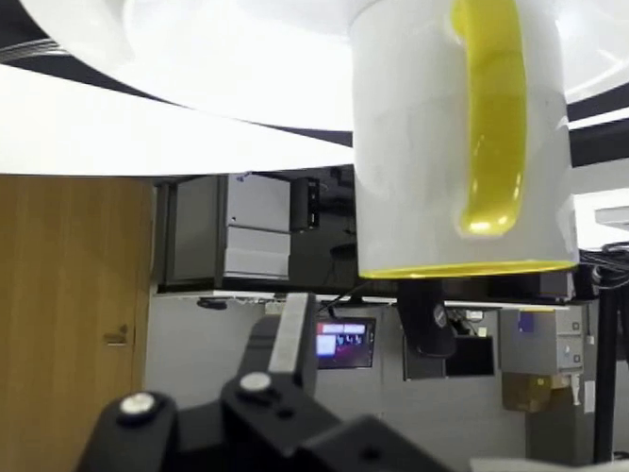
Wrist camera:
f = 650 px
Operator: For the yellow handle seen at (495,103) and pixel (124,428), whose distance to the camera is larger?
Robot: The yellow handle seen at (495,103)
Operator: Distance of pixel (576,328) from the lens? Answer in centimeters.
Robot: Roughly 509.1 centimeters
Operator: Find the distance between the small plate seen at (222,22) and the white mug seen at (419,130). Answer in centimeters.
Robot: Roughly 9.1 centimeters
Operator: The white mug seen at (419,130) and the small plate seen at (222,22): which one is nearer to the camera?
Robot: The white mug
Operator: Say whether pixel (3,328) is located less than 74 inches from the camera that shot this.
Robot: No
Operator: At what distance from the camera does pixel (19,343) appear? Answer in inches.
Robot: Roughly 137.3 inches
